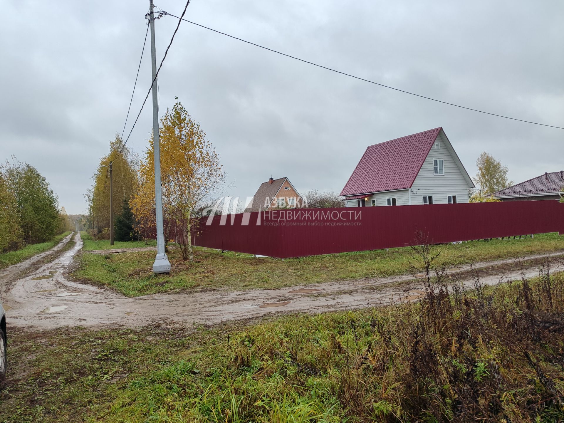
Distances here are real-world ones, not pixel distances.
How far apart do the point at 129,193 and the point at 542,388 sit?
37.9 metres

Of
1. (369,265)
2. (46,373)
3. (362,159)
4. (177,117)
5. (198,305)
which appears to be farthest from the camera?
(362,159)

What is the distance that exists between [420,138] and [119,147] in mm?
28844

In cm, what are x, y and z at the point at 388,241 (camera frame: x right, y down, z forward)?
(498, 139, 1574)

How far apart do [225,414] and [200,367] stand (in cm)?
117

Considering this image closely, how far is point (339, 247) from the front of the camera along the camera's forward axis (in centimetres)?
1462

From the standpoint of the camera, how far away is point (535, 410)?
2.09 metres

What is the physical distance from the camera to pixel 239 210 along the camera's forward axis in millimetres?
34000

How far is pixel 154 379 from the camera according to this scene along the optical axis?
3.40 metres

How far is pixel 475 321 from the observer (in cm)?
336

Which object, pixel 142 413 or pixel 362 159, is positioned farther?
pixel 362 159

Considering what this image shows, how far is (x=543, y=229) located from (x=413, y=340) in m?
22.8

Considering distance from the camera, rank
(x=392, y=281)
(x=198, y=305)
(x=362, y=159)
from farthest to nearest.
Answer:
(x=362, y=159), (x=392, y=281), (x=198, y=305)

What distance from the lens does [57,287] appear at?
10023 millimetres

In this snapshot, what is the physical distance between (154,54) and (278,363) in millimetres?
10858

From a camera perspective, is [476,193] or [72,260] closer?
[72,260]

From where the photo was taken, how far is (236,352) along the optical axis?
12.0 ft

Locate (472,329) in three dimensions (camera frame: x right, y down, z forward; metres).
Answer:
(1.88, 1.16, 3.32)

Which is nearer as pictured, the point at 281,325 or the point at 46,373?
the point at 46,373

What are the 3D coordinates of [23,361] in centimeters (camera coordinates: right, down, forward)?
(-320, 186, 416)

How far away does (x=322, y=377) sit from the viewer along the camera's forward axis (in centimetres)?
302

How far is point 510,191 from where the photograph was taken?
37438mm

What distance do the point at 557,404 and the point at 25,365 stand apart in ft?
17.2
